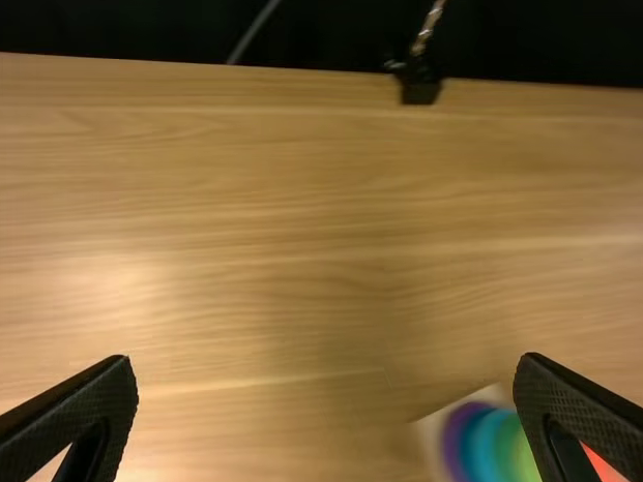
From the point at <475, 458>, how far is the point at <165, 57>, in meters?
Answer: 0.50 m
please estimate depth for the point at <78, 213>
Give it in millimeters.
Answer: 364 mm
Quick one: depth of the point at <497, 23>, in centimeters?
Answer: 50 cm
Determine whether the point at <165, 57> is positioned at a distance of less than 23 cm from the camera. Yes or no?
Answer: no
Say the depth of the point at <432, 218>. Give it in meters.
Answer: 0.43 m
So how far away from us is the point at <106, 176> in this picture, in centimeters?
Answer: 38 cm
